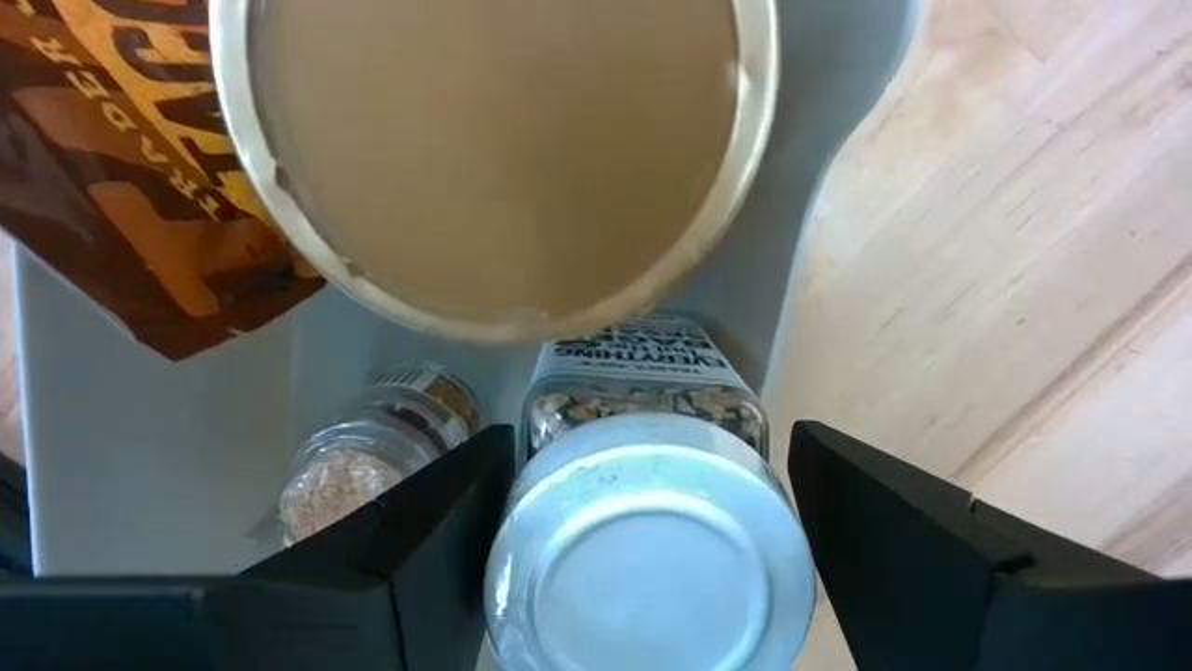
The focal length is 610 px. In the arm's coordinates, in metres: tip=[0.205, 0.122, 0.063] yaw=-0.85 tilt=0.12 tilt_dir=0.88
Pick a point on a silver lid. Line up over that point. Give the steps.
Silver lid: at (649, 558)
Spot straight below the gripper: (657, 446)
Error right in the image ≈ -0.004 m
Error up in the image ≈ 0.000 m
Image right, in the arm's axes = (cos(yaw), sin(yaw)) = (cos(-0.85), sin(-0.85)) = (0.660, -0.751)
Image up, in the arm's axes = (-sin(yaw), cos(yaw)) = (0.751, 0.660)
Move = error right × image right + error up × image up = -0.004 × (0.660, -0.751) + 0.000 × (0.751, 0.660) = (-0.003, 0.003) m
Target = tip + move = (0.205, 0.122) + (-0.003, 0.003) = (0.202, 0.125) m
Length of the move = √((-0.003)² + 0.003²) = 0.004 m
Already lined up (within 0.02 m)? 0.004 < 0.02, so yes
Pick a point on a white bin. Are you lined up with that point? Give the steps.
White bin: at (779, 164)
Spot straight below the gripper: (657, 446)
Error right in the image ≈ 0.040 m
Error up in the image ≈ 0.053 m
Image right, in the arm's axes = (cos(yaw), sin(yaw)) = (cos(-0.85), sin(-0.85)) = (0.660, -0.751)
Image up, in the arm's axes = (-sin(yaw), cos(yaw)) = (0.751, 0.660)
Move = error right × image right + error up × image up = 0.040 × (0.660, -0.751) + 0.053 × (0.751, 0.660) = (0.066, 0.005) m
Target = tip + move = (0.205, 0.122) + (0.066, 0.005) = (0.271, 0.127) m
Length of the move = √(0.066² + 0.005²) = 0.066 m
Lined up (within 0.02 m)? 0.066 ≥ 0.02, so no
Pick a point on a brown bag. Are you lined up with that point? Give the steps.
Brown bag: at (112, 187)
Spot straight below the gripper: (657, 446)
Error right in the image ≈ -0.067 m
Error up in the image ≈ 0.045 m
Image right, in the arm's axes = (cos(yaw), sin(yaw)) = (cos(-0.85), sin(-0.85)) = (0.660, -0.751)
Image up, in the arm's axes = (-sin(yaw), cos(yaw)) = (0.751, 0.660)
Move = error right × image right + error up × image up = -0.067 × (0.660, -0.751) + 0.045 × (0.751, 0.660) = (-0.010, 0.080) m
Target = tip + move = (0.205, 0.122) + (-0.010, 0.080) = (0.195, 0.202) m
Length of the move = √((-0.010)² + 0.080²) = 0.081 m
Lined up (within 0.02 m)? 0.081 ≥ 0.02, so no
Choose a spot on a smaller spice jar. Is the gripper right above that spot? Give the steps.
Smaller spice jar: at (373, 448)
Spot straight below the gripper: (657, 446)
Error right in the image ≈ -0.064 m
Error up in the image ≈ -0.013 m
Image right, in the arm's axes = (cos(yaw), sin(yaw)) = (cos(-0.85), sin(-0.85)) = (0.660, -0.751)
Image up, in the arm's axes = (-sin(yaw), cos(yaw)) = (0.751, 0.660)
Move = error right × image right + error up × image up = -0.064 × (0.660, -0.751) + (-0.013) × (0.751, 0.660) = (-0.052, 0.039) m
Target = tip + move = (0.205, 0.122) + (-0.052, 0.039) = (0.153, 0.161) m
Length of the move = √((-0.052)² + 0.039²) = 0.065 m
Lined up (within 0.02 m)? 0.065 ≥ 0.02, so no
